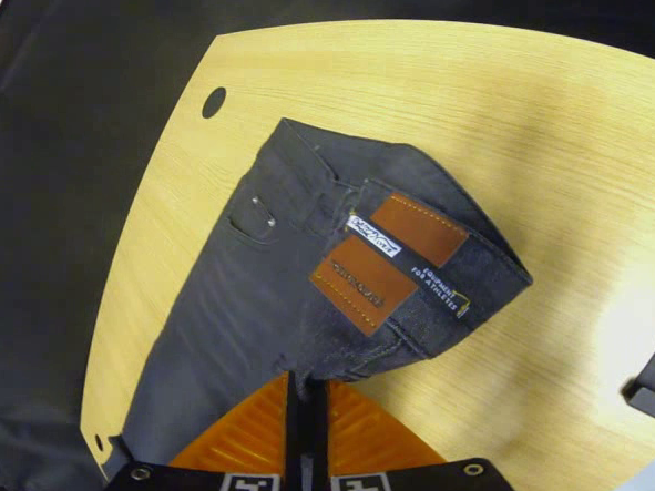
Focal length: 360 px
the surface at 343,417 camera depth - 10.7 cm
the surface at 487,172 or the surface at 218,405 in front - the surface at 487,172
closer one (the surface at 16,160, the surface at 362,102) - the surface at 362,102
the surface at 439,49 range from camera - 25.3 cm
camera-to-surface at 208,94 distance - 48.0 cm
